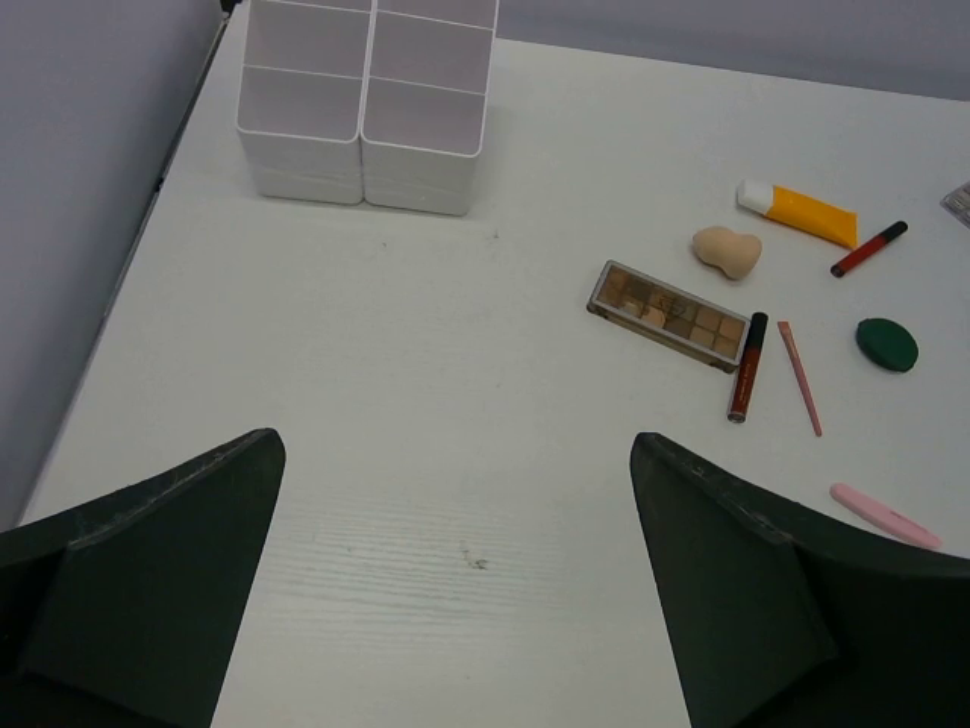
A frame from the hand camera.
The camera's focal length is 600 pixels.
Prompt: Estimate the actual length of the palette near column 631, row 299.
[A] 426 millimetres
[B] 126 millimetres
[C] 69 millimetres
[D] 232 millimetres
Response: B

